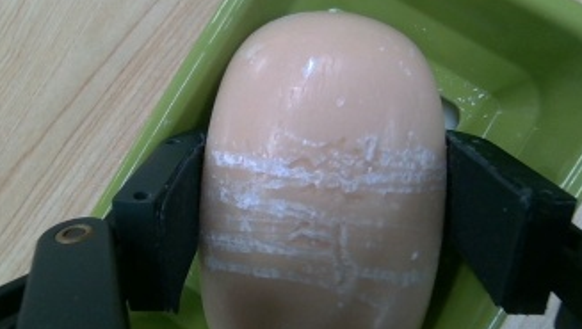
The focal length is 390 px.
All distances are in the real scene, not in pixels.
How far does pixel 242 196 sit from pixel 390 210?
2.7cm

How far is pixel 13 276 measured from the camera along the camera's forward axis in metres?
0.134

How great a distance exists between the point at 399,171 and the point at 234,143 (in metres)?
0.031

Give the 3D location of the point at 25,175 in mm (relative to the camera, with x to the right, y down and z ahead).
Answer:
(-94, 4, 134)

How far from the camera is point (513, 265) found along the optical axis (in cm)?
6.7

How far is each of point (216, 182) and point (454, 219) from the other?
0.165 ft

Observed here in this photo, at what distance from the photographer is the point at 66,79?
132 mm

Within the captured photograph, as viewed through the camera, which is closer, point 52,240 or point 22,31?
point 52,240

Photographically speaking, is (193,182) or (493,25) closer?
(193,182)

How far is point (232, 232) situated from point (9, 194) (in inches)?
4.27

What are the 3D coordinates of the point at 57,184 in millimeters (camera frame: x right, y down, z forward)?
(-81, 7, 132)

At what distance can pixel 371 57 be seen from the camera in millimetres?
73

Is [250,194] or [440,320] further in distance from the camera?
[440,320]

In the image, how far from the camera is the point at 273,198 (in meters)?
0.070

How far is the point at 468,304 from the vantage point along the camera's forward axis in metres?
0.090

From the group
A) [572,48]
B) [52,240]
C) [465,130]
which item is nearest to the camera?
[52,240]

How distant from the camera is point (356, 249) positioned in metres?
0.070

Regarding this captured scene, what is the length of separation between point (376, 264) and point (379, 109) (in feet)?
0.093

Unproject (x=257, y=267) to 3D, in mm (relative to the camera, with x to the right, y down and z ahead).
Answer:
(-6, 19, 71)

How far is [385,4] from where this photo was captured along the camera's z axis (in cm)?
11.4

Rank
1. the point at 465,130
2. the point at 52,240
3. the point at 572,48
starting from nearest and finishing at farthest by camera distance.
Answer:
the point at 52,240 < the point at 572,48 < the point at 465,130

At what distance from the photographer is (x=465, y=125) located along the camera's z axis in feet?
0.386

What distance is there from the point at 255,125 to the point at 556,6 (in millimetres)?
72
